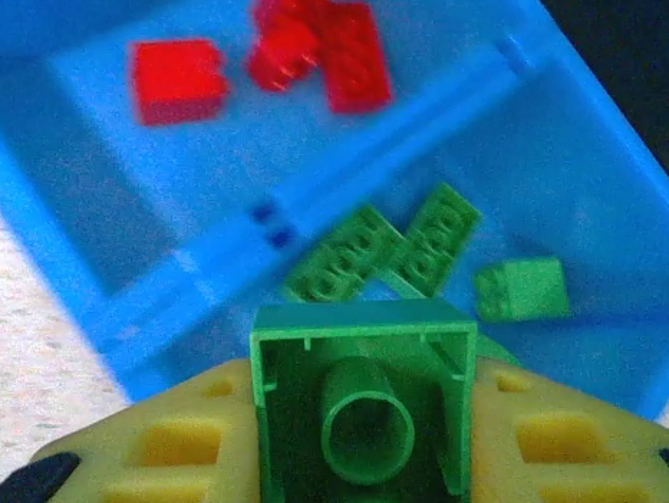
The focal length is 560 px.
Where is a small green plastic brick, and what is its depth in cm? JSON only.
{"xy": [521, 289], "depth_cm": 30.4}
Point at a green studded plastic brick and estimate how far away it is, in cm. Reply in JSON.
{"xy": [362, 384], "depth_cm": 7.3}
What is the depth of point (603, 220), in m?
0.285
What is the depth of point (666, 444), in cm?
6.3
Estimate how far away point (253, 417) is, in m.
0.071
